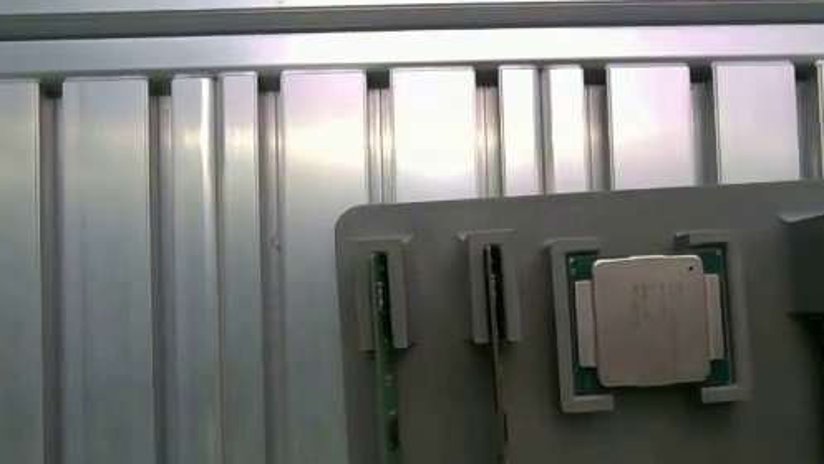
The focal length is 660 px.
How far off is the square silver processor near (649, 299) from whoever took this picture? That's 8.5 inches.
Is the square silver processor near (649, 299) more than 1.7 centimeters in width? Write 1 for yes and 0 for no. 1
